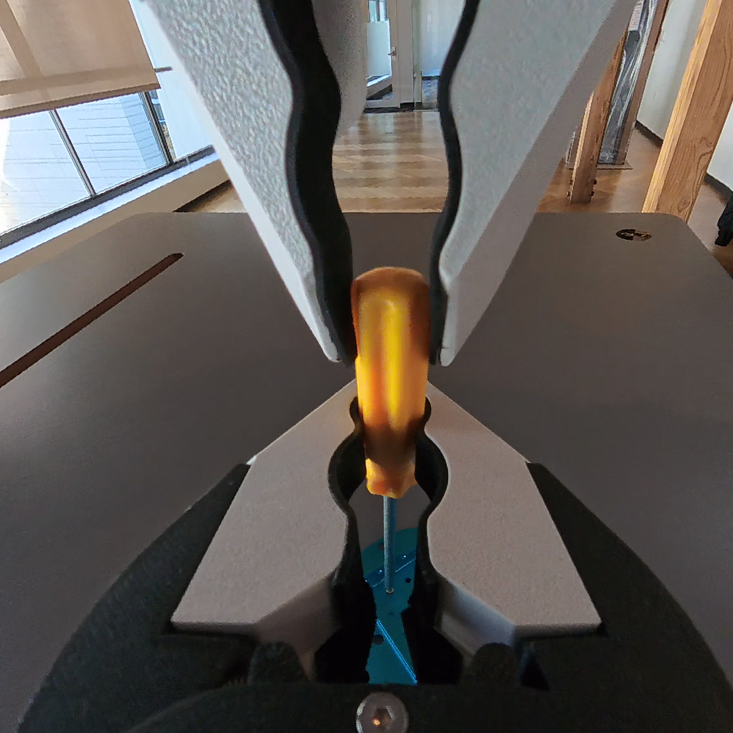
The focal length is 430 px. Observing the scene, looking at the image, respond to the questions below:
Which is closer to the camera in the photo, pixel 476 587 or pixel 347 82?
pixel 476 587

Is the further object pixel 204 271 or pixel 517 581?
pixel 204 271

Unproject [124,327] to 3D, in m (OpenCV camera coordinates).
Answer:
(-0.221, -0.029, 0.425)

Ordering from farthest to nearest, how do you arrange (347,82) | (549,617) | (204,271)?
(204,271) > (347,82) > (549,617)

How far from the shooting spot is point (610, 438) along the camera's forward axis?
24.4cm

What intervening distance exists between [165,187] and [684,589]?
5.246 m

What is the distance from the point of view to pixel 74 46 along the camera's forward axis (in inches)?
157.96

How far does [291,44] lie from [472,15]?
0.026 m

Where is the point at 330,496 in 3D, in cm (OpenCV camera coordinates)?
(-0.7, 2.7, 8.5)

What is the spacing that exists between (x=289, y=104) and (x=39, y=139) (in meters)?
4.890

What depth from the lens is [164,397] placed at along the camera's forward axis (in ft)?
1.069

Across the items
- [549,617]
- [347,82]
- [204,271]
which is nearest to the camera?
[549,617]

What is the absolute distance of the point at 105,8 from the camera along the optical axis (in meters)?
4.268

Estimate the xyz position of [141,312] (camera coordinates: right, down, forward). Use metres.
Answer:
(-0.215, -0.045, 0.447)

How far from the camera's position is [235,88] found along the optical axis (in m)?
0.075

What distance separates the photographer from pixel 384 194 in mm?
4617

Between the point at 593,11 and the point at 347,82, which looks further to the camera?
the point at 347,82

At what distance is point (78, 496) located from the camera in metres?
0.254

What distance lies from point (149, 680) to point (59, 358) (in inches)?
16.05

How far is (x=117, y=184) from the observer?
4.612 meters

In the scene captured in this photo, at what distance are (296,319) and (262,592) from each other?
0.349 m

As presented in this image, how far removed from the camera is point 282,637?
0.202ft

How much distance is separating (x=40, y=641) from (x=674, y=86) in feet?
21.788
